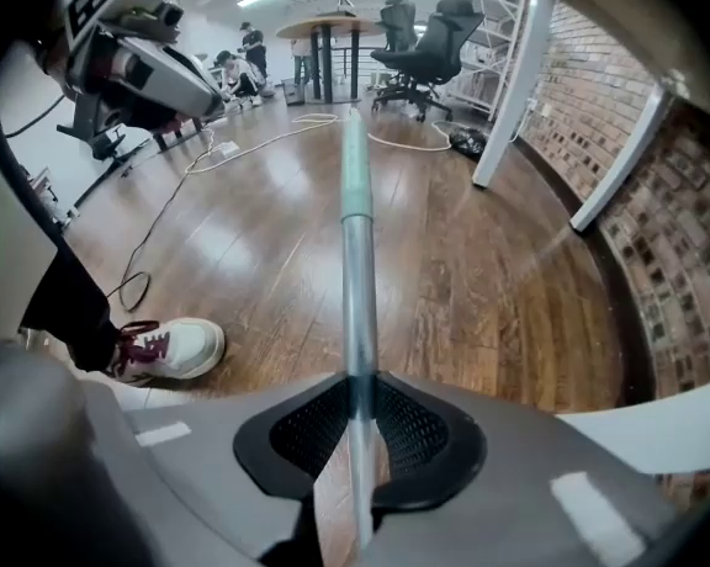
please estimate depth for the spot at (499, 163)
712mm

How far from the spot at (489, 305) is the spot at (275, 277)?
436mm

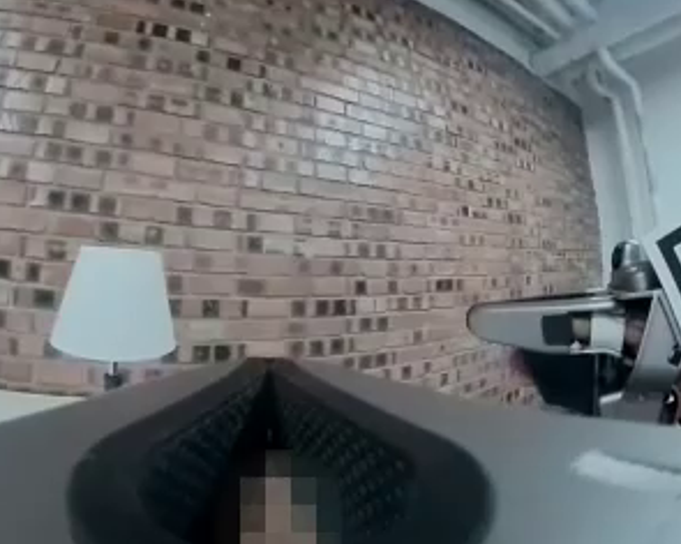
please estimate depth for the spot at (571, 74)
2196mm

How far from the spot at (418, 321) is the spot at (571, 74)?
2324mm

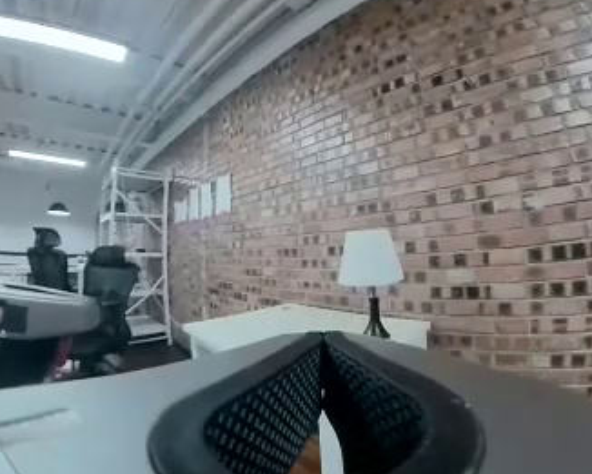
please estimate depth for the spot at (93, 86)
2679mm

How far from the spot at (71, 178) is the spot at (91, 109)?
1828mm

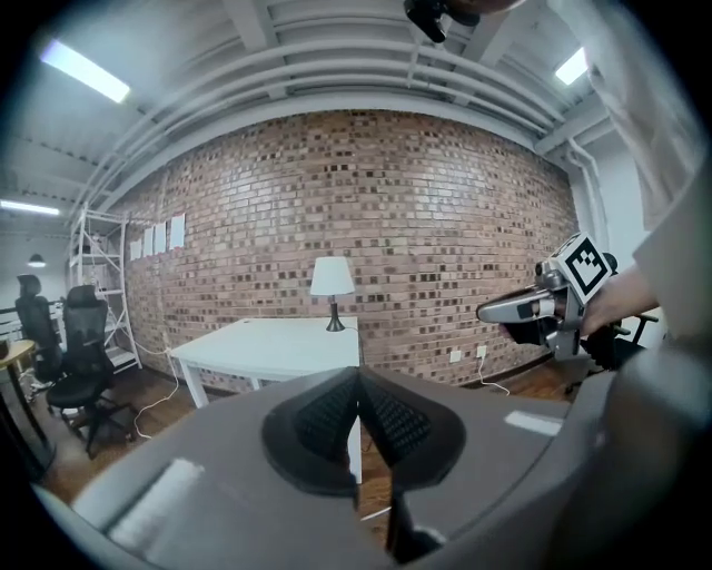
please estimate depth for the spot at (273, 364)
494mm

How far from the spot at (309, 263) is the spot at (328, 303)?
290mm

